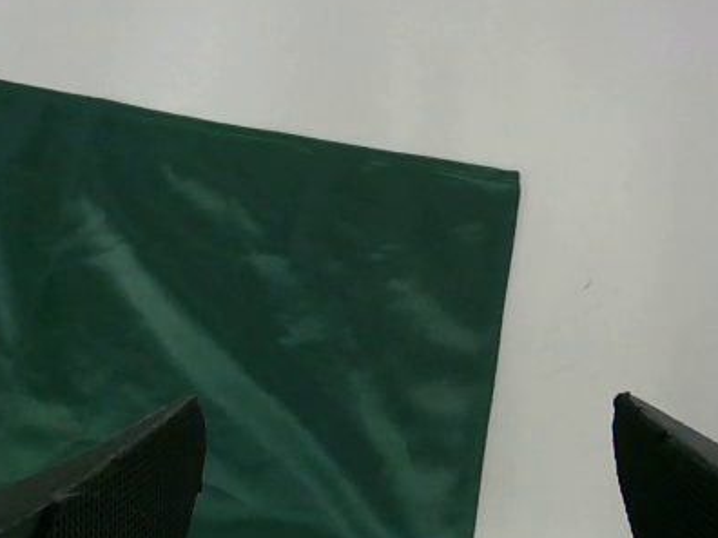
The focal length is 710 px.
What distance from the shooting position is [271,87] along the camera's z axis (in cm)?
41.5

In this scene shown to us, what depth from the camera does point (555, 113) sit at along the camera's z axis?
41.6 cm

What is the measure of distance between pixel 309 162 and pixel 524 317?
0.147m

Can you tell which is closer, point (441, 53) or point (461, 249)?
point (461, 249)

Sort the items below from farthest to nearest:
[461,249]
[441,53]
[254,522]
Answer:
[441,53] > [461,249] > [254,522]

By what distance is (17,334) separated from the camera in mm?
368

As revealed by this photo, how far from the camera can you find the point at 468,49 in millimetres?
427

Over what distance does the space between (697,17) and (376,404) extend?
0.318 m

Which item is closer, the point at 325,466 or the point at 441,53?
the point at 325,466

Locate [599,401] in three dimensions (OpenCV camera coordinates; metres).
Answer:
(0.128, 0.070, 0.365)

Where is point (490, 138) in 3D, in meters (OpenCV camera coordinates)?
(0.077, -0.075, 0.410)

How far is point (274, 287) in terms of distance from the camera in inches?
14.88

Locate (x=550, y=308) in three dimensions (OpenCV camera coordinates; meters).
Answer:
(0.105, 0.022, 0.380)

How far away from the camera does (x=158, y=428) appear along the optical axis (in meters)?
0.122

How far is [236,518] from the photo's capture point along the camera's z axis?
1.125 ft

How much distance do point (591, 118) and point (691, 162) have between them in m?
0.065

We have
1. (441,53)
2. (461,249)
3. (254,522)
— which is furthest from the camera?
(441,53)

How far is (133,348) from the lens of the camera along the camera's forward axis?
36.7 cm

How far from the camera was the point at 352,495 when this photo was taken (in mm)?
348

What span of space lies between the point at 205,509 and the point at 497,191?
0.228m

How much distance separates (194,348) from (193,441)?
0.233 meters

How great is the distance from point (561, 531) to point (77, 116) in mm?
341

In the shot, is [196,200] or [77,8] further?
[77,8]
